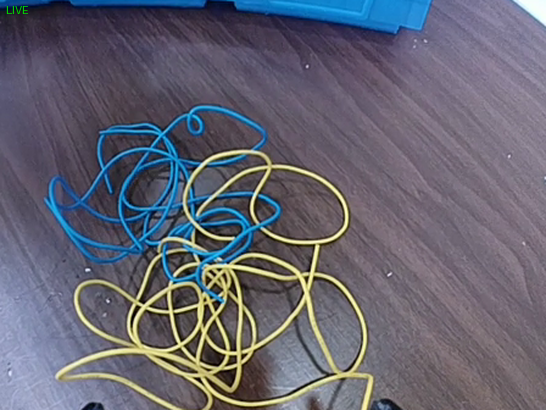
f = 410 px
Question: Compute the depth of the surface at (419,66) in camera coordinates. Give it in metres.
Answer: Approximately 0.276 m

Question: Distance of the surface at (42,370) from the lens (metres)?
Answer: Approximately 0.183 m

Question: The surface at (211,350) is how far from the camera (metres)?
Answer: Approximately 0.192 m

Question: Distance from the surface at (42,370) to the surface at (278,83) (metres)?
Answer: Approximately 0.225 m

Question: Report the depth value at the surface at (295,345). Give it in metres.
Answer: Approximately 0.194 m

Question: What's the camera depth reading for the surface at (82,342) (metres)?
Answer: Approximately 0.191 m

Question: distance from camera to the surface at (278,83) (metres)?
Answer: Approximately 0.265 m

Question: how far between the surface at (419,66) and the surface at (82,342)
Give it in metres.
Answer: Approximately 0.280 m

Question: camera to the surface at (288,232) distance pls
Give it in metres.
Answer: Approximately 0.220 m

